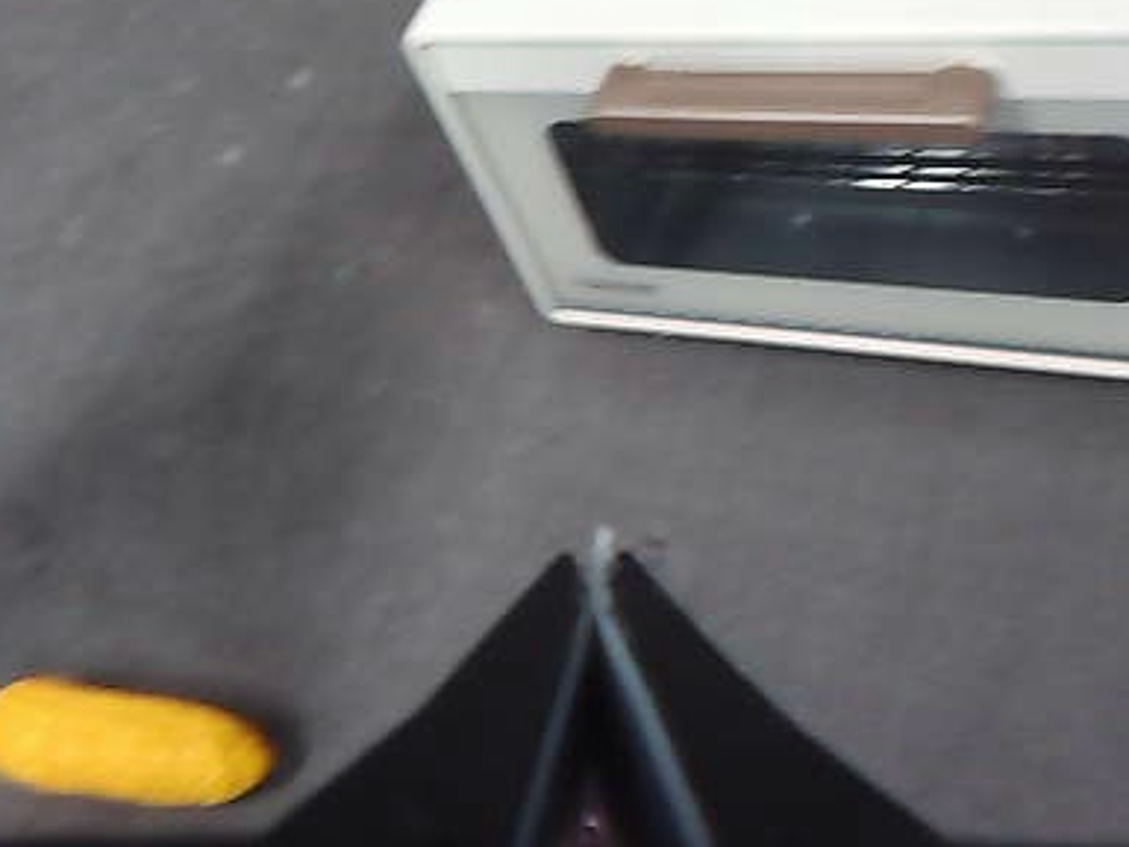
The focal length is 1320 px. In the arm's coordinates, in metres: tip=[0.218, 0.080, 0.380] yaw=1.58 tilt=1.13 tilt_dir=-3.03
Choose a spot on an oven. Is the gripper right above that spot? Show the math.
Oven: pixel (974, 24)
Going straight down, the gripper lands: below the image
Gap right in the image: about 0.089 m
Gap up in the image: about 0.279 m
Image right, in the arm's axes = (cos(yaw), sin(yaw)) = (cos(1.58), sin(1.58)) = (-0.009, 1.000)
Image up, in the arm's axes = (-sin(yaw), cos(yaw)) = (-1.000, -0.009)
Move = gap right * image right + gap up * image up = 0.089 * (-0.009, 1.000) + 0.279 * (-1.000, -0.009) = (-0.280, 0.086) m
New position = tip + move = (0.218, 0.080) + (-0.280, 0.086) = (-0.062, 0.166) m
Distance to move = sqrt((-0.280)^2 + 0.086^2) = 0.293 m
Lined up (within 0.02 m)? 0.293 >= 0.02, so no
